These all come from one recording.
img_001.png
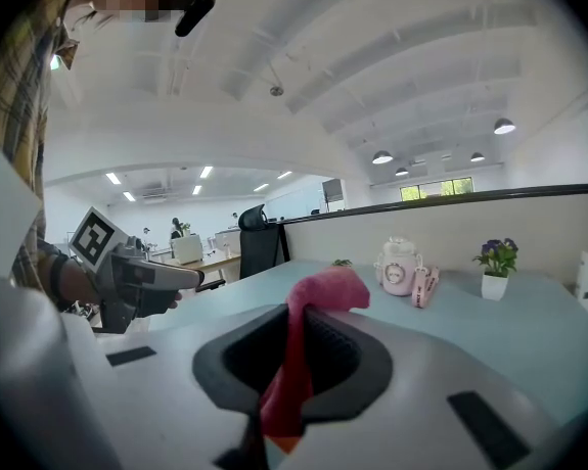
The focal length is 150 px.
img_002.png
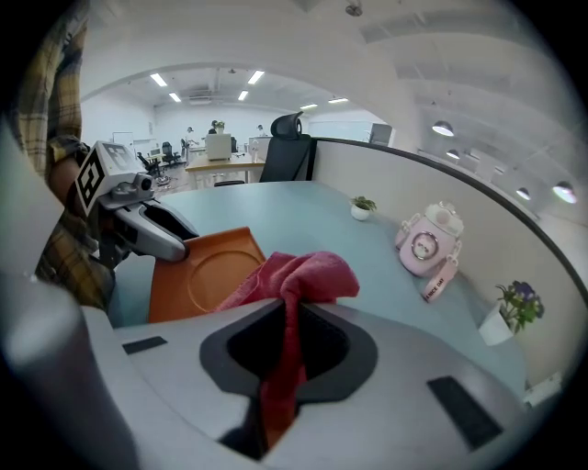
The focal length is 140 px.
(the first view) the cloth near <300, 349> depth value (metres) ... 0.10
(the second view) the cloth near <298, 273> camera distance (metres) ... 0.10
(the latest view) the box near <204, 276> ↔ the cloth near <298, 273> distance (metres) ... 0.11
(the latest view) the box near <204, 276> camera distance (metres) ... 0.13
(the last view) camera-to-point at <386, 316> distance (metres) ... 0.18
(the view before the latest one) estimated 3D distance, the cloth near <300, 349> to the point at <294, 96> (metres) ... 3.93
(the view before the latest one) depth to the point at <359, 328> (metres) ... 0.07
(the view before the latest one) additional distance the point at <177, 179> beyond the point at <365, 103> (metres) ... 1.63
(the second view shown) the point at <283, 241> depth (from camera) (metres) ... 0.31
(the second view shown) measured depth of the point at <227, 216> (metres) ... 0.36
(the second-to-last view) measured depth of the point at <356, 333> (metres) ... 0.07
